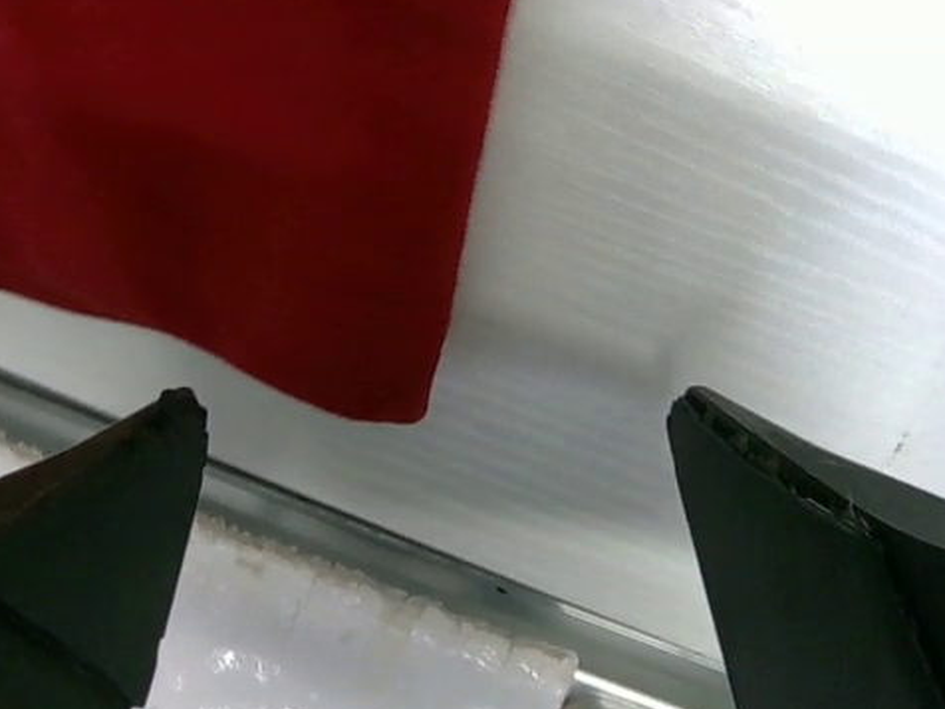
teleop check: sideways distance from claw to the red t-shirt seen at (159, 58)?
left 4.9 cm
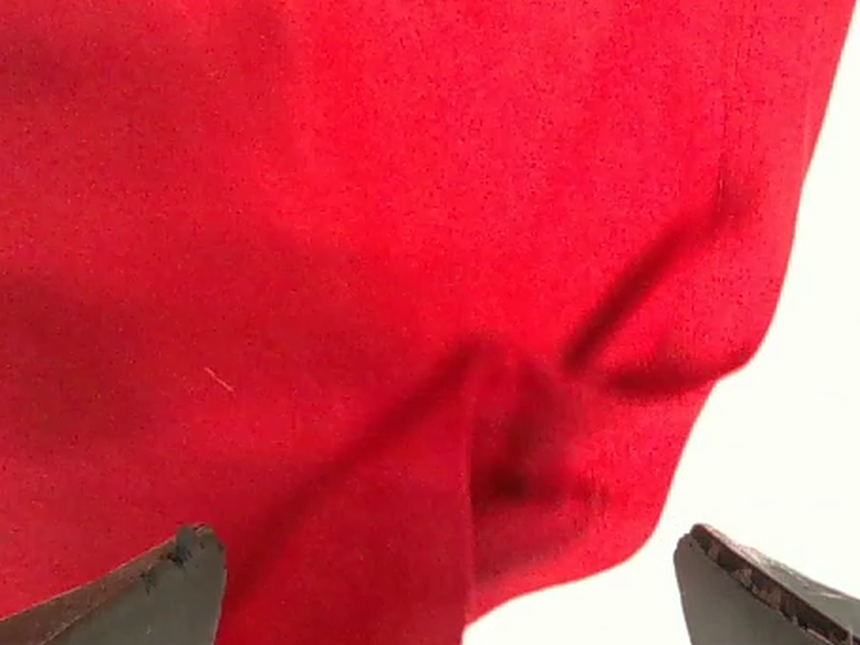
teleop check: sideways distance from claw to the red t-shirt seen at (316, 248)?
left 3.0 cm
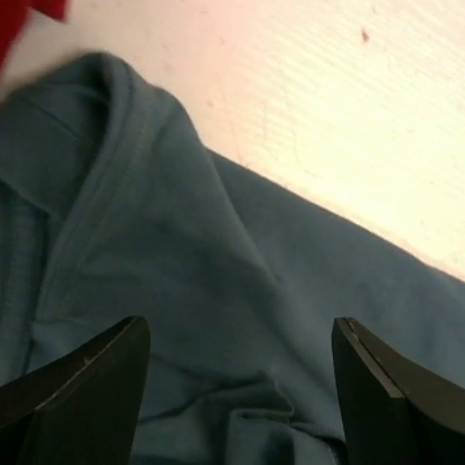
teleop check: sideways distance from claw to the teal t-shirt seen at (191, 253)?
left 1.8 cm
